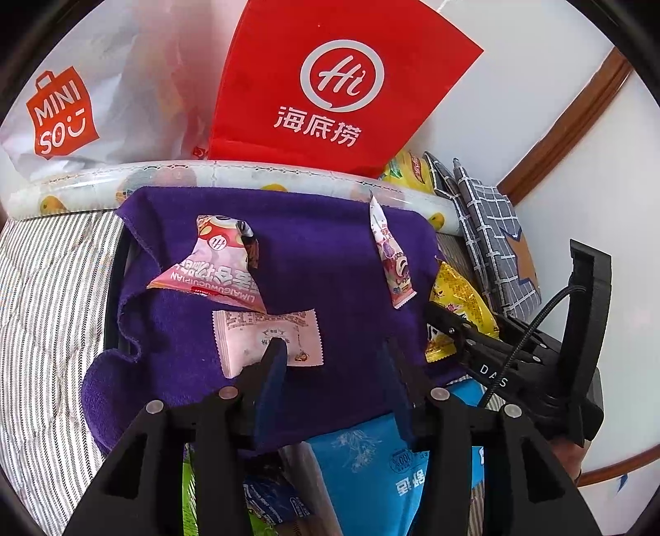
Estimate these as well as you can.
**Tell me the distance from the camera to the long pink-white stick packet at (390,255).
(a) 390 mm
(b) 106 mm
(c) 253 mm
(d) 164 mm**
c

**Looking at this photo, what's the depth of the crumpled pink snack bag at (214,264)?
(a) 78 mm
(b) 42 mm
(c) 145 mm
(d) 270 mm**
c

**Is the red paper bag at (330,90) more distant from the camera than 300 mm?
(a) No
(b) Yes**
a

**Work out how far the purple towel at (321,255) is from the camera's viewpoint.
(a) 476 mm
(b) 249 mm**
b

**Where along the depth axis is point (507,379), counting from the camera?
(a) 76 mm
(b) 117 mm
(c) 276 mm
(d) 179 mm**
b

**Is the camera closer to point (357,68) than to point (227,244)?
(a) Yes
(b) No**
b

**Report the depth value at point (236,144).
(a) 56 mm
(b) 234 mm
(c) 146 mm
(d) 91 mm**
b

